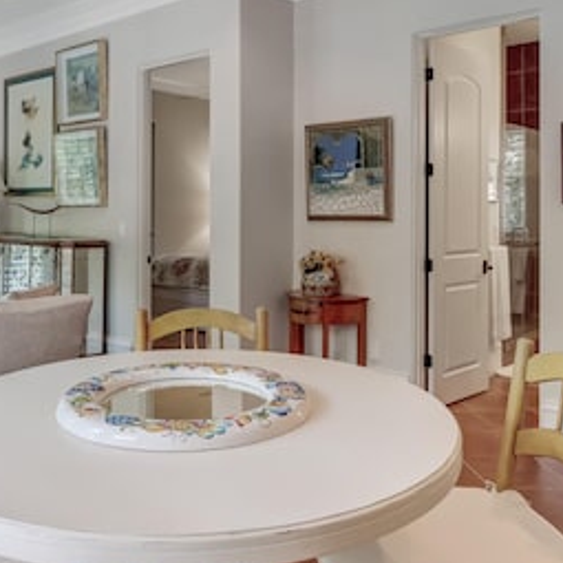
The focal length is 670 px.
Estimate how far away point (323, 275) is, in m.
4.320
